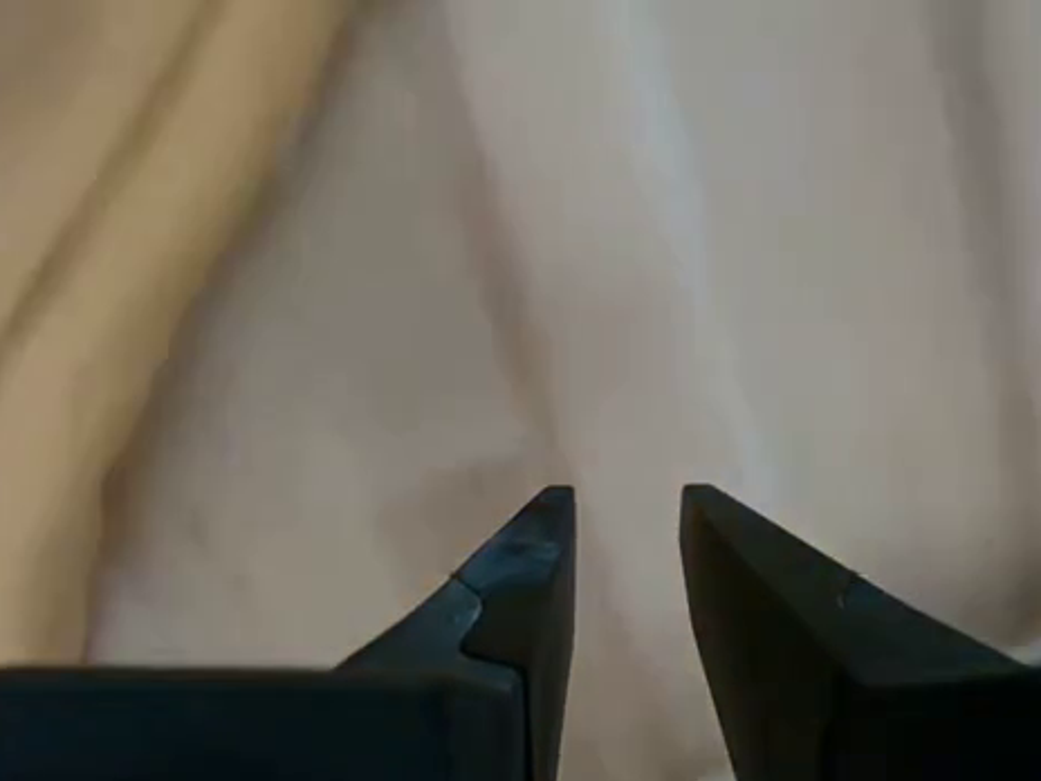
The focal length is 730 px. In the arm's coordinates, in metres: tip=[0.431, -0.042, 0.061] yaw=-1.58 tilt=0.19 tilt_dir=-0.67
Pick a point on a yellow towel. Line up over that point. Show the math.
Yellow towel: at (77, 126)
Going straight down, the gripper lands at: (579, 432)
Offset right in the image ≈ -0.096 m
Offset up in the image ≈ 0.063 m
Image right, in the arm's axes = (cos(yaw), sin(yaw)) = (cos(-1.58), sin(-1.58)) = (-0.009, -1.000)
Image up, in the arm's axes = (-sin(yaw), cos(yaw)) = (1.000, -0.009)
Move = offset right × image right + offset up × image up = -0.096 × (-0.009, -1.000) + 0.063 × (1.000, -0.009) = (0.064, 0.095) m
Goal = tip + move = (0.431, -0.042) + (0.064, 0.095) = (0.495, 0.053) m
Length of the move = √(0.064² + 0.095²) = 0.115 m
Lined up already (within 0.02 m)? 0.115 ≥ 0.02, so no
